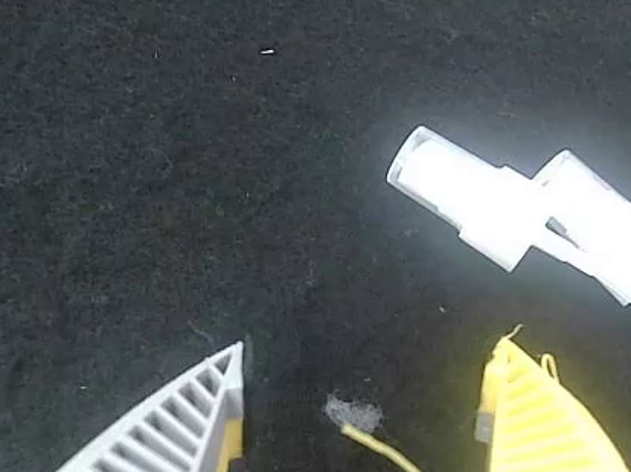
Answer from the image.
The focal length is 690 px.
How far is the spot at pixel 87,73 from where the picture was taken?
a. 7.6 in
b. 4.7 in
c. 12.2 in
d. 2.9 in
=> a
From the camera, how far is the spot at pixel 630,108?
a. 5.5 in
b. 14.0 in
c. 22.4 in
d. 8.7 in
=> d
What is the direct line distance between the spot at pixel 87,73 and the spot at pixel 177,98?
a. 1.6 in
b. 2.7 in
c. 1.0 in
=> c
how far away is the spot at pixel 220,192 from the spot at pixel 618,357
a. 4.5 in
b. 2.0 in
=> a
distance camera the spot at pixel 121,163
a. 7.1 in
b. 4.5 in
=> a
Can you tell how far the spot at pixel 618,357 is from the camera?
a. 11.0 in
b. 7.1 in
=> b
